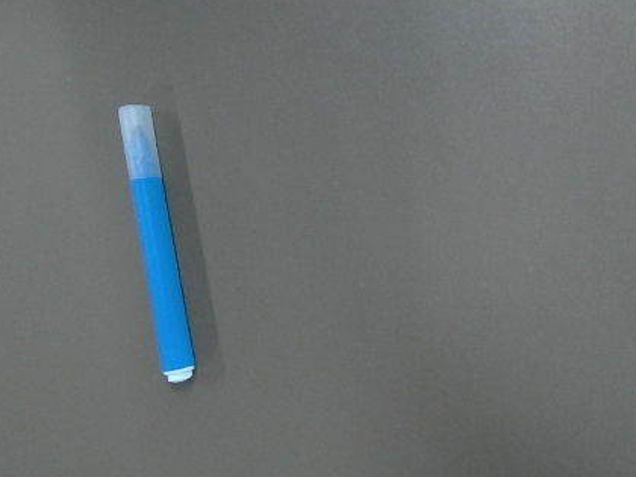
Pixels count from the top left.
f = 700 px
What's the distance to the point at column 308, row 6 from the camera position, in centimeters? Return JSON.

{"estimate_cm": 34}

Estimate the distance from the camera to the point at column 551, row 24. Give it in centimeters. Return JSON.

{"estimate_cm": 31}

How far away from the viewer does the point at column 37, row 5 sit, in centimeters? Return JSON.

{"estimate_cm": 37}

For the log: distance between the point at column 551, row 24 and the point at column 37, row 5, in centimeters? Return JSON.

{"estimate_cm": 25}

